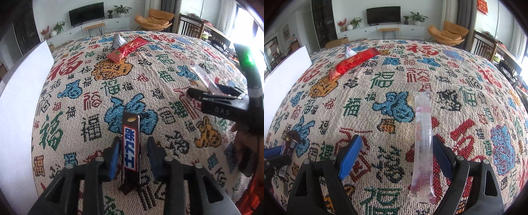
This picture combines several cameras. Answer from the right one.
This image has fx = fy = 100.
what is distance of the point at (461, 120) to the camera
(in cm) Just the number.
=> 13.2
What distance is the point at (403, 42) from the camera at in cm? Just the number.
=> 36.4
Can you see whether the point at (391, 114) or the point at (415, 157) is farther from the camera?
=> point at (391, 114)
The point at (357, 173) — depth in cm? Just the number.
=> 9.1
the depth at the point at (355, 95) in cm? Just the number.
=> 16.6
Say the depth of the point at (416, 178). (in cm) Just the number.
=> 8.2
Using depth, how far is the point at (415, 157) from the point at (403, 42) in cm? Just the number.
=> 42.9
